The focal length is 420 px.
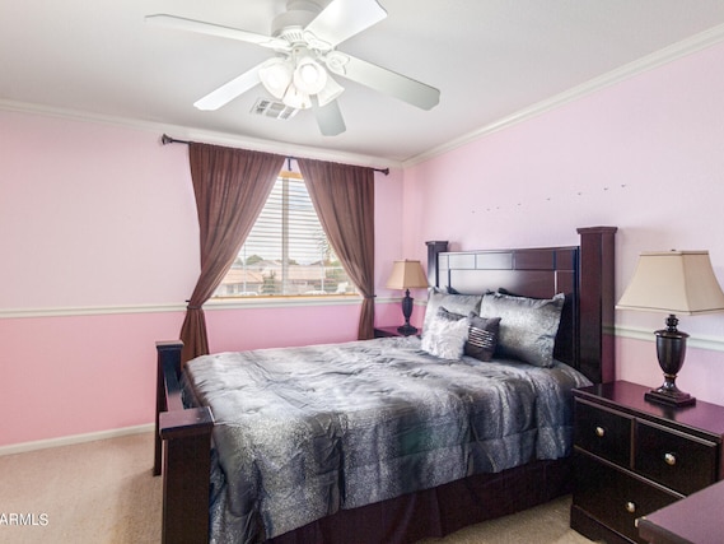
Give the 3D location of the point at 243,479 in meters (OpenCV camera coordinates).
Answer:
(-0.43, 0.76, 1.55)

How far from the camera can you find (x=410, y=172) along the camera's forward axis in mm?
4725

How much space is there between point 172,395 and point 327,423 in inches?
32.5

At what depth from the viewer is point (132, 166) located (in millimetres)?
3535

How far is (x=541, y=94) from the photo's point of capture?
9.68 feet

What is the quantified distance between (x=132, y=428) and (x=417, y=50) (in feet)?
11.7

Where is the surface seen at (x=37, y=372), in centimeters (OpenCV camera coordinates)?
(-248, 77, 324)

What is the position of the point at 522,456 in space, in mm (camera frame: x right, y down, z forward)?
(841, 967, 2196)

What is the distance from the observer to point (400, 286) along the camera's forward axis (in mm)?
4152

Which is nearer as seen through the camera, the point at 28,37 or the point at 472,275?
the point at 28,37

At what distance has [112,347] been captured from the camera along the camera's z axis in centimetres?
347

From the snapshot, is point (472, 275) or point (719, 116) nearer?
point (719, 116)

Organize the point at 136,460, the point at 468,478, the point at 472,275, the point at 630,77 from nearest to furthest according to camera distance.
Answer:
the point at 468,478
the point at 630,77
the point at 136,460
the point at 472,275

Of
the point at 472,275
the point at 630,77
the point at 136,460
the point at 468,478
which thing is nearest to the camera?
the point at 468,478

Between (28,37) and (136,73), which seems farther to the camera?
(136,73)

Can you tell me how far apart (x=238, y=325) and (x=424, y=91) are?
2.75m

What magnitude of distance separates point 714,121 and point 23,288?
461cm

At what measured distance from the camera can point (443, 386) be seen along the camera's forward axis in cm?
223

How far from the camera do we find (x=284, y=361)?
113 inches

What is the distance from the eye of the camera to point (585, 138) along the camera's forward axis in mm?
2829

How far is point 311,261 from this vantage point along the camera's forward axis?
4.38 meters

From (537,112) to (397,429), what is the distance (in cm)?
256

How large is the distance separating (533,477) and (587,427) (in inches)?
16.1
